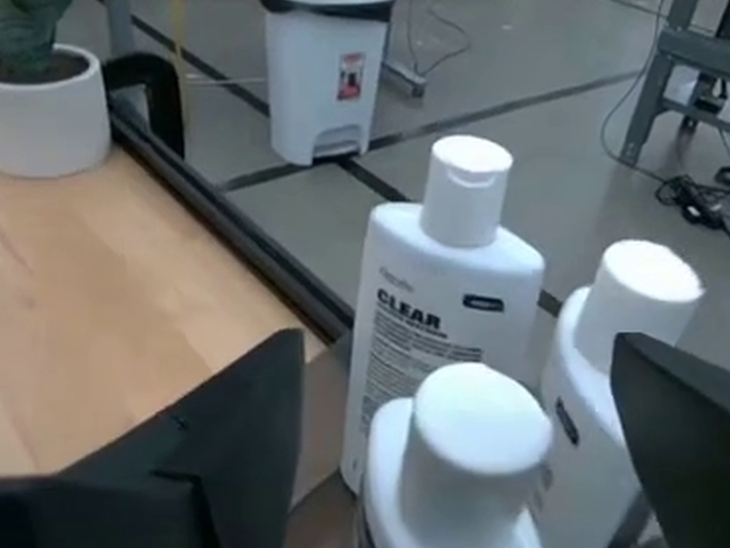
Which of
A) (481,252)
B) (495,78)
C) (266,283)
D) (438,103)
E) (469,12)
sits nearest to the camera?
(481,252)

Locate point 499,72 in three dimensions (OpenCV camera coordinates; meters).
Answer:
(0.705, -1.055, 3.264)

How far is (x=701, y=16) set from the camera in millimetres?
2517

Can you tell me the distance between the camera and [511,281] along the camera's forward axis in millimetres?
214

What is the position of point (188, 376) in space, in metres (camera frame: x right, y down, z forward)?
(-0.097, 0.057, 0.366)

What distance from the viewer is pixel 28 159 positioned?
0.500 meters

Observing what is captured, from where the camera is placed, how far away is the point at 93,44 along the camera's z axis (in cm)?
289.6

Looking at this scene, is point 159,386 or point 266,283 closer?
point 159,386

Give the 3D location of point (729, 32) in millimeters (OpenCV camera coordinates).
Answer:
(1478, -979, 2451)

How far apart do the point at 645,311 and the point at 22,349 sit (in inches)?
13.35

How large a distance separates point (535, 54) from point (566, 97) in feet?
2.082

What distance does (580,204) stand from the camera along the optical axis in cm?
224.0

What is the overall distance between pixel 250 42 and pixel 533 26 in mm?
1845

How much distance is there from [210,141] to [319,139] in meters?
0.422

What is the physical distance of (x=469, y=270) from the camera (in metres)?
0.213

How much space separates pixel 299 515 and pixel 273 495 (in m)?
0.225

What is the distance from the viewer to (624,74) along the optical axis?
11.152ft

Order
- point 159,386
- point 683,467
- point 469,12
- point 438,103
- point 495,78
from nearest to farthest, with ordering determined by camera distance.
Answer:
point 683,467, point 159,386, point 438,103, point 495,78, point 469,12

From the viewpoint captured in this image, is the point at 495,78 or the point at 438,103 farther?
the point at 495,78

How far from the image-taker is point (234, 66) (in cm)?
296.4

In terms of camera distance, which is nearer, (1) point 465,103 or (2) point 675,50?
(2) point 675,50

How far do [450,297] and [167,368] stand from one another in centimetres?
20.8

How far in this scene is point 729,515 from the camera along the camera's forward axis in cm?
7.5
